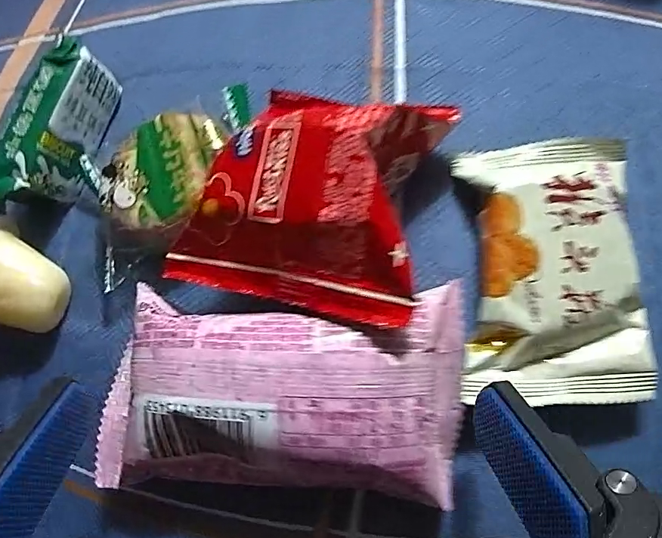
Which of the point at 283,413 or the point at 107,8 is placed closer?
the point at 283,413

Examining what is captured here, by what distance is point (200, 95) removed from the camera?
0.615 feet

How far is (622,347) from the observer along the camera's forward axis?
124mm

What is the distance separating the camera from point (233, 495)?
13.4 cm

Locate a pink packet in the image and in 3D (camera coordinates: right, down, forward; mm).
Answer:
[285, 394], at (-11, 30, 110)

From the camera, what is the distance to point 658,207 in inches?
5.71

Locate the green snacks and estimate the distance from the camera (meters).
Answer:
(51, 129), 0.148 meters

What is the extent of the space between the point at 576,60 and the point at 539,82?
27mm

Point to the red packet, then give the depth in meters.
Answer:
[307, 212], 0.117 meters

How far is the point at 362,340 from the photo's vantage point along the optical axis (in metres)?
0.115

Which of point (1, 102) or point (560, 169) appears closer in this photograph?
point (560, 169)

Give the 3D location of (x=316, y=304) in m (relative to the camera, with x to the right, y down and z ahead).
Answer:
(-0.004, 0.009, 0.120)

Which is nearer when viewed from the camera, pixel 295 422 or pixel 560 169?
pixel 295 422

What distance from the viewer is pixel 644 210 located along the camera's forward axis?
0.145 m

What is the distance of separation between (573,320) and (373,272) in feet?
0.211

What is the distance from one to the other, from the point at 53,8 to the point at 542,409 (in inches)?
14.00

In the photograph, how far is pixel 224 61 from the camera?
0.631ft

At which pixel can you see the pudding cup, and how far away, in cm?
[17, 280], 14.1 cm

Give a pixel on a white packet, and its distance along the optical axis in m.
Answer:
(564, 273), 0.127 m

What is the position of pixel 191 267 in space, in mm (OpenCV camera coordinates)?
(-41, 0, 132)

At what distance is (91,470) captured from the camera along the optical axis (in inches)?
5.51

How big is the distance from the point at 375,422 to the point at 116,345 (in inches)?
3.99
